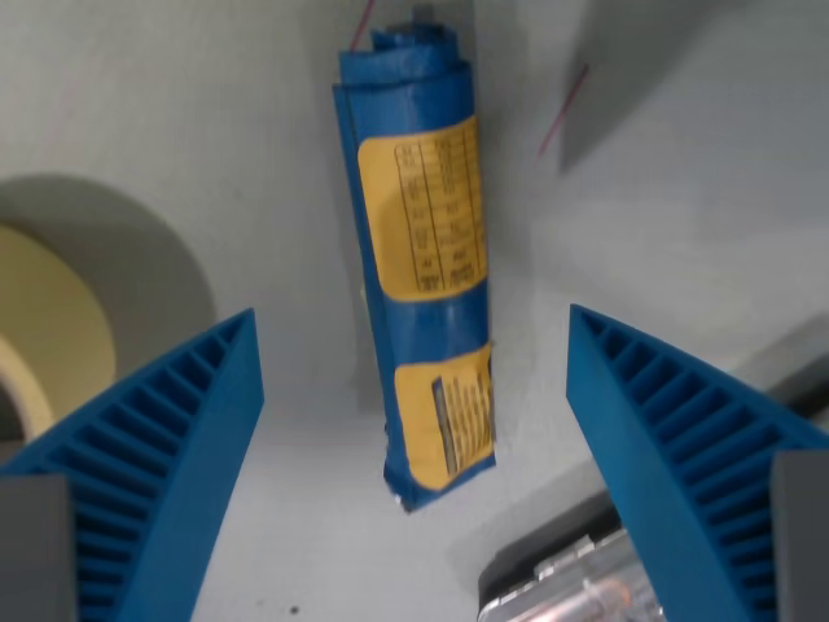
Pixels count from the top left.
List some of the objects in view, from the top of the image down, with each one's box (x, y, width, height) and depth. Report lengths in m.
1. blue cylindrical tube: [334, 25, 161, 484], 0.209 m
2. beige tape roll: [0, 225, 115, 216], 0.236 m
3. clear plastic object: [478, 530, 188, 92], 0.296 m

